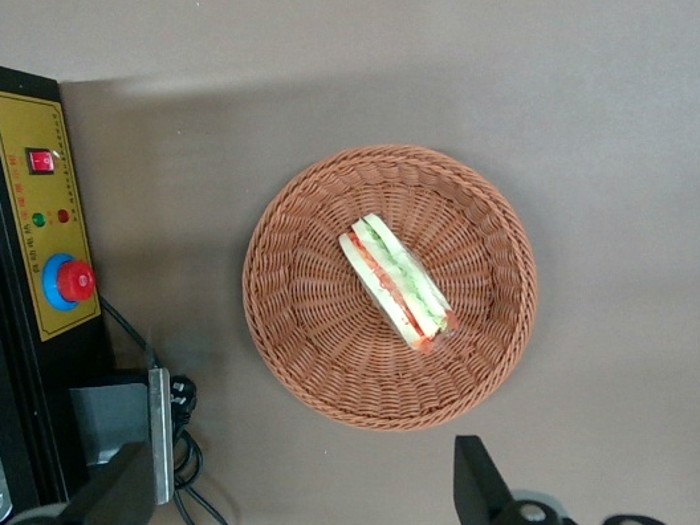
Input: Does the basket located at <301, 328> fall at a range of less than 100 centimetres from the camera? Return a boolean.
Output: true
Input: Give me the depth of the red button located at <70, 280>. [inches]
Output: about 21.0 inches
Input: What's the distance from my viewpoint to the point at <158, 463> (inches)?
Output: about 21.1 inches
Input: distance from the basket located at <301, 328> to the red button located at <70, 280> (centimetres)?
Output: about 23.8 centimetres
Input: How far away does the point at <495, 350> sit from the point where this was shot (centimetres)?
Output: about 52.3 centimetres
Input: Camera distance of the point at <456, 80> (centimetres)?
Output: about 51.8 centimetres
